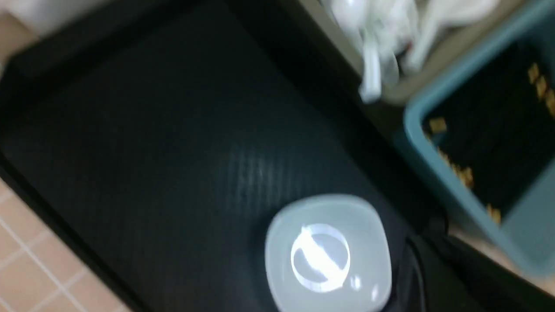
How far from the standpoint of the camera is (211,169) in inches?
15.55

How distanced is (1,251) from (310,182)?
0.289 m

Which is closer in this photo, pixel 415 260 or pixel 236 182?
pixel 415 260

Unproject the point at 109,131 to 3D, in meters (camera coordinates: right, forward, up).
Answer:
(-0.155, 0.370, 0.023)

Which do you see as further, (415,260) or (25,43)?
(25,43)

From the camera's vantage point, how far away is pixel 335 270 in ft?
1.367

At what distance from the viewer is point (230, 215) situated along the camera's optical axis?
1.300ft

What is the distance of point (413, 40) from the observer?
41.4 cm

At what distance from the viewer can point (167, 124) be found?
0.386m

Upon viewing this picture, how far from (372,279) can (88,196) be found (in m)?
0.287

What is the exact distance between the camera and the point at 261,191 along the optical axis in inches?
16.07

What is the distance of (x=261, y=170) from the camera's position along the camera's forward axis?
0.410 meters

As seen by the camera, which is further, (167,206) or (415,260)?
(167,206)

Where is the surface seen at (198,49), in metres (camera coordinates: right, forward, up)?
(-0.079, 0.401, 0.107)

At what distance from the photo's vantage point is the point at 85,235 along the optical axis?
0.357 metres

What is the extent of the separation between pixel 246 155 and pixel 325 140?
91 millimetres

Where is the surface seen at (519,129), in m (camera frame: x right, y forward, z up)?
(0.304, 0.495, 0.034)

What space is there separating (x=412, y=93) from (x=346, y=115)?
0.084 metres

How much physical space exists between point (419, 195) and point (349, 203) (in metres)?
0.091

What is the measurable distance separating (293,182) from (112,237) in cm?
18.2

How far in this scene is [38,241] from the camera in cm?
35.0

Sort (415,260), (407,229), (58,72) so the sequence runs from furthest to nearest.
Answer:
1. (407,229)
2. (58,72)
3. (415,260)

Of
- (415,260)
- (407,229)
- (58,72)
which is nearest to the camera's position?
(415,260)
